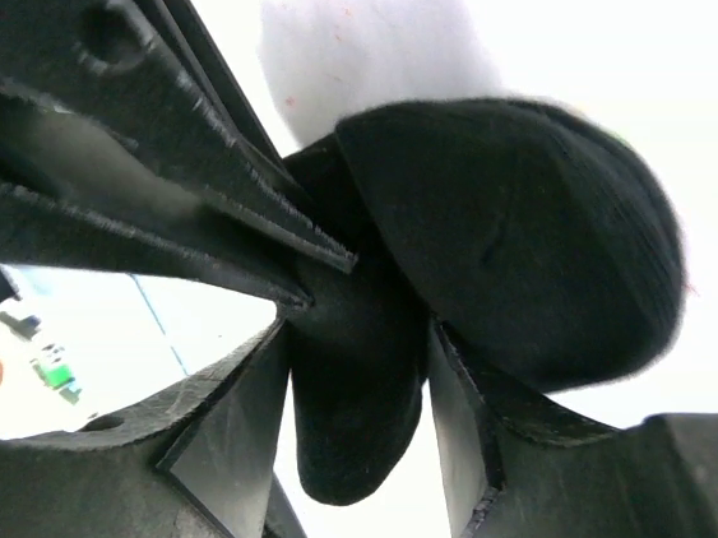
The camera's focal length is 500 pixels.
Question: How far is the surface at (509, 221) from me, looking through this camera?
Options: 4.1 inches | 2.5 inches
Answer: 4.1 inches

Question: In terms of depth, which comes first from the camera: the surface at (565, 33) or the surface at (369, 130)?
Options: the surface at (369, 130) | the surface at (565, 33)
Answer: the surface at (565, 33)

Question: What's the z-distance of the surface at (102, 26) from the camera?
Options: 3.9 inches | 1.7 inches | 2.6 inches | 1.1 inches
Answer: 2.6 inches

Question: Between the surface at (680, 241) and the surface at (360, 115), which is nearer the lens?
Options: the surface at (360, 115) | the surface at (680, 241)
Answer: the surface at (680, 241)

